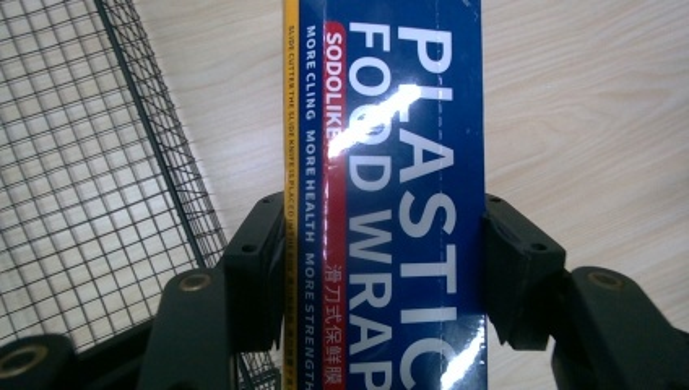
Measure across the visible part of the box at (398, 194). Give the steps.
Real size ≈ 4.9 cm
Edge pixels: (286, 194), (483, 194)
Apparent size = 483 − 286 = 197 px
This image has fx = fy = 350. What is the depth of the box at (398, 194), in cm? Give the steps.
Distance from the camera = focal length × real size / apparent size = 350 × 4.9 / 197 = 8.7 cm
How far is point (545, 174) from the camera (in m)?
0.283
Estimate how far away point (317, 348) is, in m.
0.082
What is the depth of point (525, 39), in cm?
28.1
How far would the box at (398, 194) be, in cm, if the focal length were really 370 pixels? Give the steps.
Distance from the camera = focal length × real size / apparent size = 370 × 4.9 / 197 = 9.2 cm
